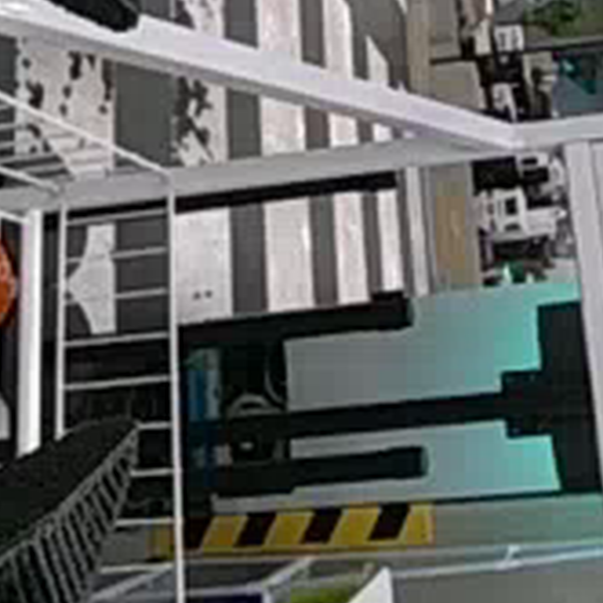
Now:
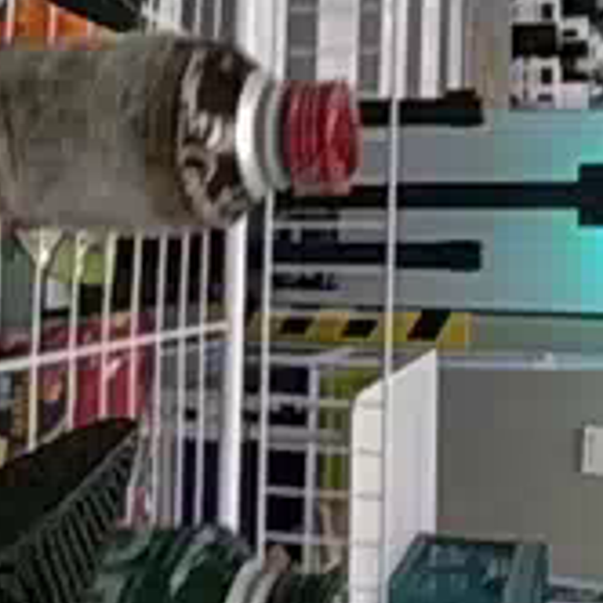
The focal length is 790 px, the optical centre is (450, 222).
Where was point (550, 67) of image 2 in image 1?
[513, 197]
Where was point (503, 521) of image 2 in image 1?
out of view
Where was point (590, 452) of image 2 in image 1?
out of view
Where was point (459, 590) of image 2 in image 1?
out of view
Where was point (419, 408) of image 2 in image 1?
out of view
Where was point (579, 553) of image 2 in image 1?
out of view
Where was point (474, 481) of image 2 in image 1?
out of view
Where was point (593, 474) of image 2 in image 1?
out of view
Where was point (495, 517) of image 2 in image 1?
out of view
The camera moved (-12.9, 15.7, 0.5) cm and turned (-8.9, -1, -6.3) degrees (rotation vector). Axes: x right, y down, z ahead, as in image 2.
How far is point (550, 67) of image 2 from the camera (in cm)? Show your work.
Same point in image 1: (513, 197)
Lens distortion: small
With the camera's turn undone = (513, 197) rotated by (8.9, 1, 6.3) degrees = (537, 81)
Parallax in y = 81 - 67 = 14 px
Pixels from centre = 81 - 222 = -141 px
Depth = (focal length × move down - pixels from centre × move ahead) / parallax = (790 × 15.7 - (-141) × 0.5) / 14 = (12403 - (-70.5)) / 14 = 12473.5 / 14 = 891.0 cm
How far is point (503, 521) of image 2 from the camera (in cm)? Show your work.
Same point in image 1: out of view, so can't triangulate
Depth by eye ≈ 208.4 cm
